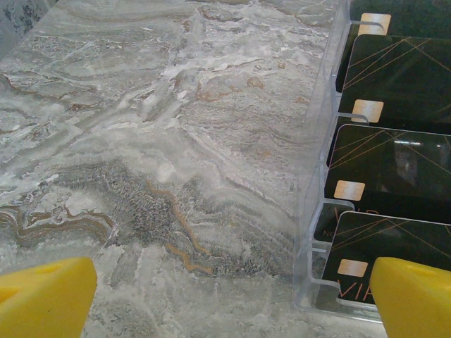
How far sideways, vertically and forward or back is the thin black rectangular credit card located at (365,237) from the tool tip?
Right by 2.1 in, up by 0.0 in, forward by 0.7 in.
